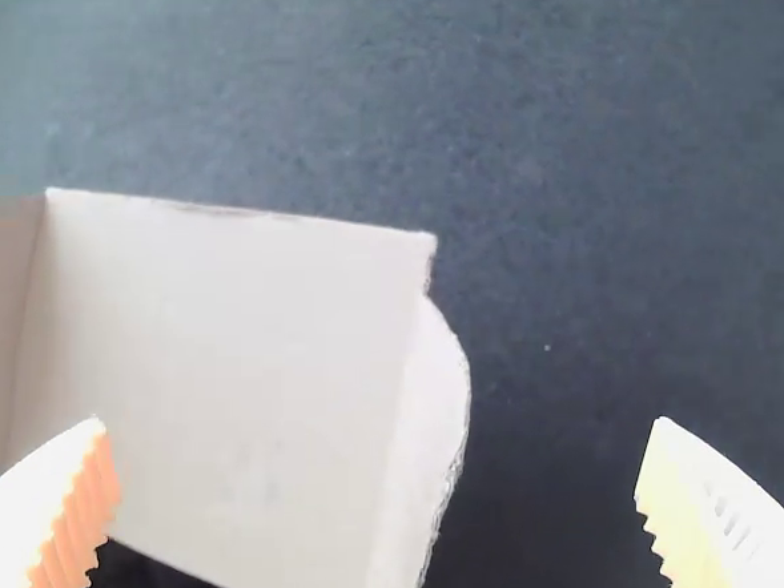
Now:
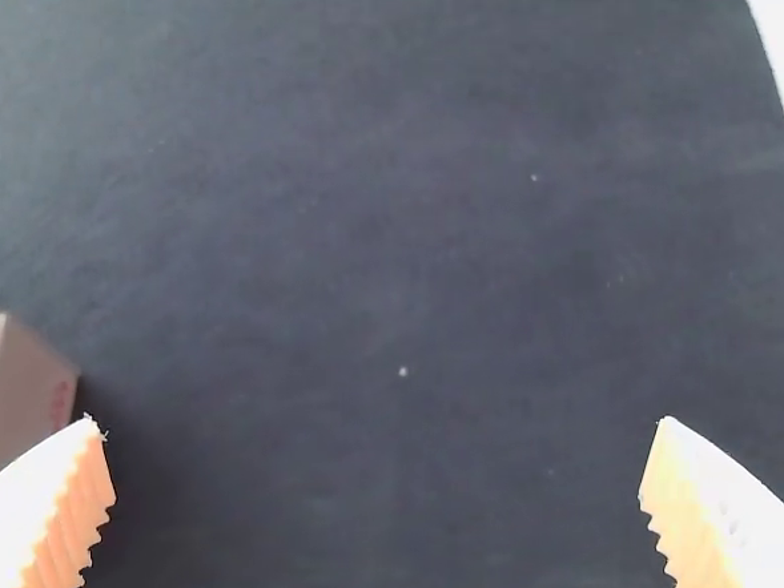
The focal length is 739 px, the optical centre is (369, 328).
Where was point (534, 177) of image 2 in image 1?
out of view
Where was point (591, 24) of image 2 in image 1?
out of view
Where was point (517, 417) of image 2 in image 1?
out of view
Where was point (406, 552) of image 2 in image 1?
out of view
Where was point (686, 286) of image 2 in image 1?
out of view
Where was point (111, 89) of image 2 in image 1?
[474, 252]
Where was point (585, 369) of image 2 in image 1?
out of view
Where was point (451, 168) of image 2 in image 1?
out of view
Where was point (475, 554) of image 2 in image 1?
out of view
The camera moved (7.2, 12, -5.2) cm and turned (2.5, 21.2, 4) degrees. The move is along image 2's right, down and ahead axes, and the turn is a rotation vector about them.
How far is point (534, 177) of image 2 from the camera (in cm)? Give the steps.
In image 1: out of view, so can't triangulate
Estimated depth: about 36.9 cm
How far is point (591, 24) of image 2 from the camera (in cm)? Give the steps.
In image 1: out of view, so can't triangulate
Estimated depth: about 41.2 cm
